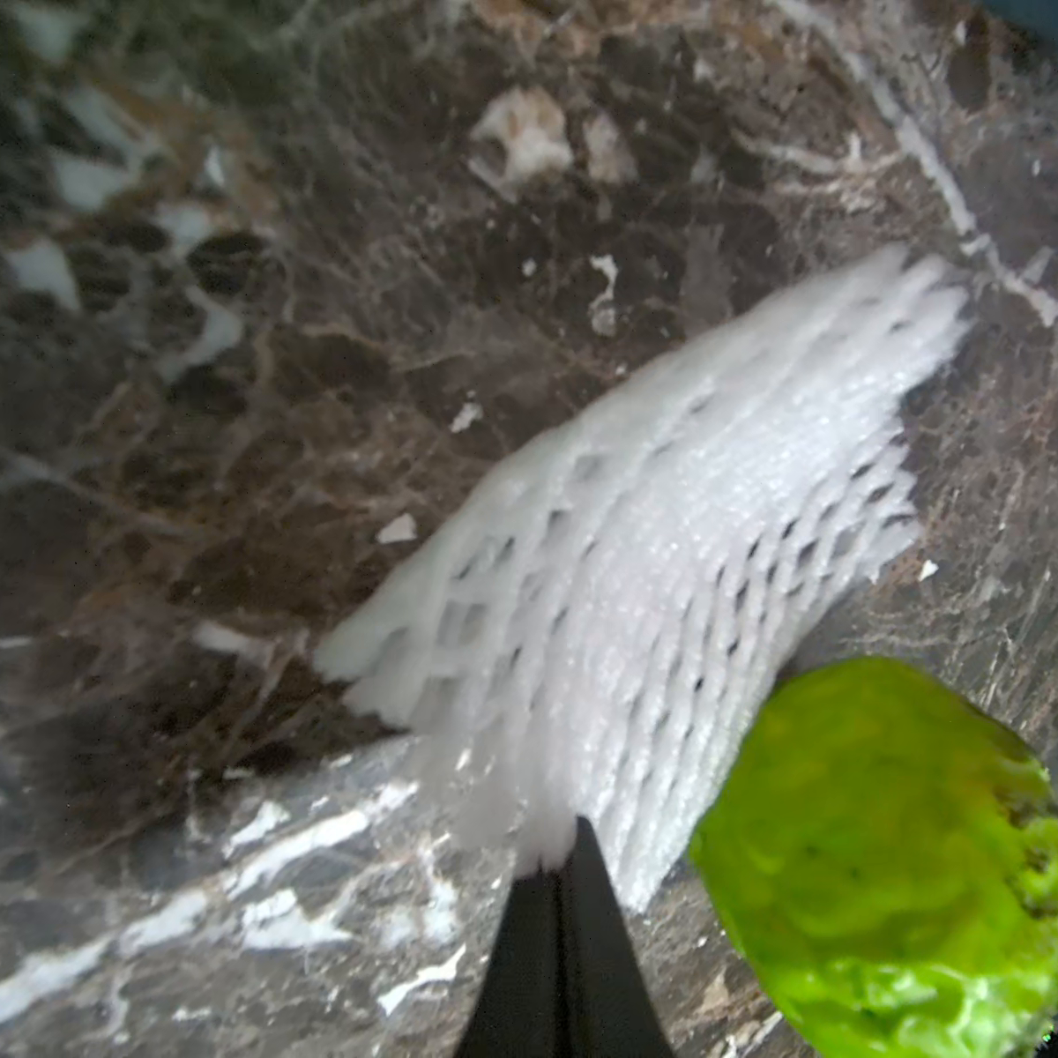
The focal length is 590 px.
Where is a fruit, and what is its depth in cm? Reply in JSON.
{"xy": [881, 846], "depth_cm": 10.2}
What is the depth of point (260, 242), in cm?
7.7
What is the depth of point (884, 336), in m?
0.139
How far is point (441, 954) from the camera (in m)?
0.126
